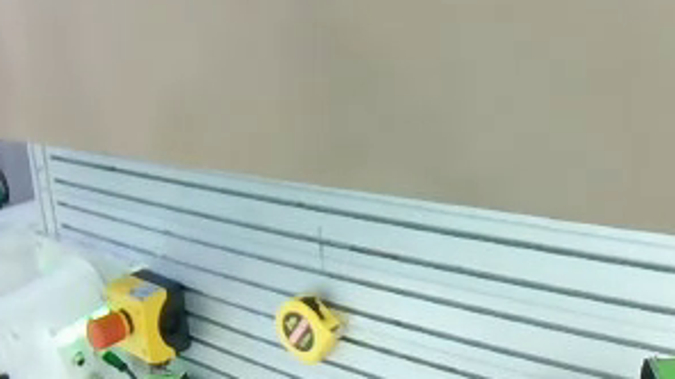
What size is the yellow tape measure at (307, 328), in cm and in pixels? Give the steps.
Actual size ~ 5.9 cm
Edges: (283, 304), (329, 350)
Apparent size = sqrt((329 - 283)**2 + (350 - 304)**2) = 65 px
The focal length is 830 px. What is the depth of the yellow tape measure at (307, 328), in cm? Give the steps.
Depth = focal length * actual size / apparent size = 830 * 5.9 / 65 = 75.3 cm
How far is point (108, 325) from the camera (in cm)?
82.5
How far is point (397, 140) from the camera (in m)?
0.46
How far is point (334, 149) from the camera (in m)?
0.49
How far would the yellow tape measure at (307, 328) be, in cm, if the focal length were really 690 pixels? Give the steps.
Depth = focal length * actual size / apparent size = 690 * 5.9 / 65 = 62.6 cm
